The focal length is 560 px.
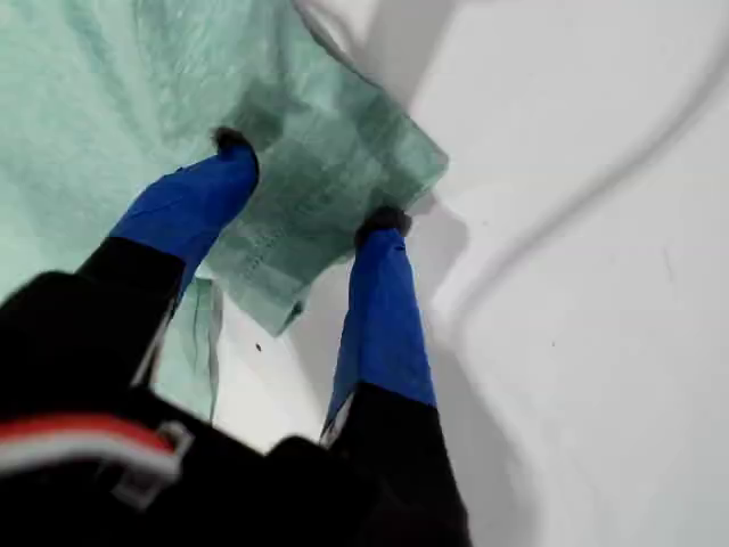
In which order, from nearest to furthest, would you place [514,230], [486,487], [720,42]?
[720,42]
[514,230]
[486,487]

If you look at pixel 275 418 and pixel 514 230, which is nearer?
pixel 514 230

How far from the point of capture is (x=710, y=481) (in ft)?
0.691

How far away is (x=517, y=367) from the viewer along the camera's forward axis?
22.0cm

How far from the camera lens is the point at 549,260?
0.197 metres

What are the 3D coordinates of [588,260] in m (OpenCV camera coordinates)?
(0.078, -0.005, 0.192)

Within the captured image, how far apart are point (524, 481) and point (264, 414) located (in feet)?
0.443

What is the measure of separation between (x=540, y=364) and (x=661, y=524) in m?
0.083

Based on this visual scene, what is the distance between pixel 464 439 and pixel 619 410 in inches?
2.55

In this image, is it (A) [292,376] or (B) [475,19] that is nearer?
(B) [475,19]

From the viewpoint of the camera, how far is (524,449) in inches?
9.22

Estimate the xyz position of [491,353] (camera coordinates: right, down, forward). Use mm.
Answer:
(52, 32, 223)

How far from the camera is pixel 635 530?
0.757 feet

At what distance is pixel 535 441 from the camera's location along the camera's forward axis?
0.757 feet

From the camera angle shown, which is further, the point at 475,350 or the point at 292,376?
the point at 292,376

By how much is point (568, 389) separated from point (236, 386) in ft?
0.555

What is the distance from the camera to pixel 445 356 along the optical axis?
0.232 meters

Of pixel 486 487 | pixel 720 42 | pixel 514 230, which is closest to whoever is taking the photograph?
pixel 720 42

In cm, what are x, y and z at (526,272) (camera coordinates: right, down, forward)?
(6.0, 0.0, 20.3)

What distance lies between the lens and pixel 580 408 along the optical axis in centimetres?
21.8

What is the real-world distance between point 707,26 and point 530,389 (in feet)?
0.445

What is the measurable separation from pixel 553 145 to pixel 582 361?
0.082 meters

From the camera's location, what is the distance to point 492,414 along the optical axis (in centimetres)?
23.4
